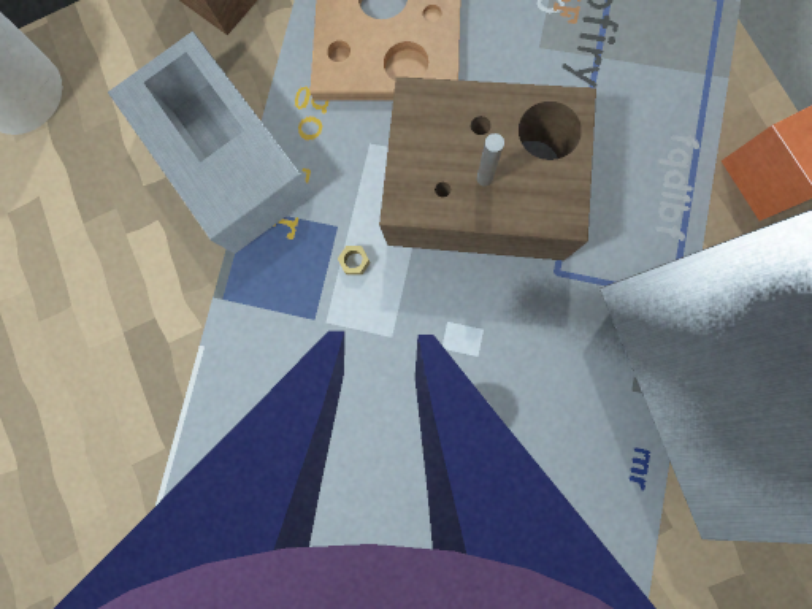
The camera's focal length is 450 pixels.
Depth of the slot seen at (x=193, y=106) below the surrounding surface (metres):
0.030 m
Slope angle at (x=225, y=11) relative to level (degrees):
90°
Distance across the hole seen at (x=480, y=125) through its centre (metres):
0.011 m
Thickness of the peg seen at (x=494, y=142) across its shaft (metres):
0.008 m
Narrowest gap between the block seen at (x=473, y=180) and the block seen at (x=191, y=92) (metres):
0.049 m
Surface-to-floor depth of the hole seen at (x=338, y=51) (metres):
0.007 m
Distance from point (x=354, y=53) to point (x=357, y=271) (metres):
0.139 m
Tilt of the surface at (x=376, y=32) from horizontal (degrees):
0°
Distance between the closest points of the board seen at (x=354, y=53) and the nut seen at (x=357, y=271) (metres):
0.097 m
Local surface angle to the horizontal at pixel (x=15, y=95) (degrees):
84°
